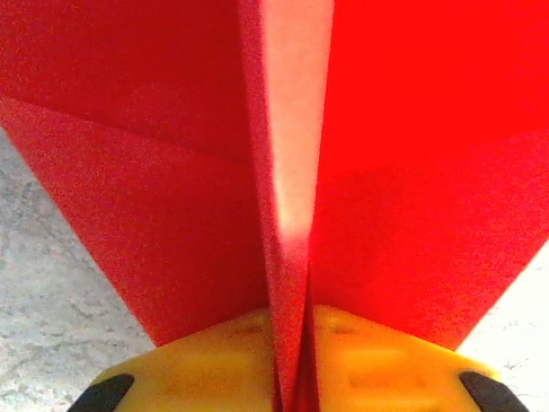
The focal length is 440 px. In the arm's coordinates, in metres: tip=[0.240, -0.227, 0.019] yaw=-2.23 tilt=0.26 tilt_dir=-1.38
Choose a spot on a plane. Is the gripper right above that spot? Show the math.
Plane: pixel (147, 95)
Spot straight below the gripper: (289, 313)
Gap right in the picture: about -0.023 m
Gap up in the picture: about 0.051 m
Picture right, in the arm's axes = (cos(yaw), sin(yaw)) = (cos(-2.23), sin(-2.23)) = (-0.612, -0.790)
Picture up, in the arm's axes = (-sin(yaw), cos(yaw)) = (0.790, -0.612)
Move = gap right * picture right + gap up * picture up = -0.023 * (-0.612, -0.790) + 0.051 * (0.790, -0.612) = (0.054, -0.013) m
New position = tip + move = (0.240, -0.227) + (0.054, -0.013) = (0.294, -0.240) m
Distance to move = sqrt(0.054^2 + (-0.013)^2) = 0.056 m
Lined up (within 0.02 m)? 0.056 >= 0.02, so no
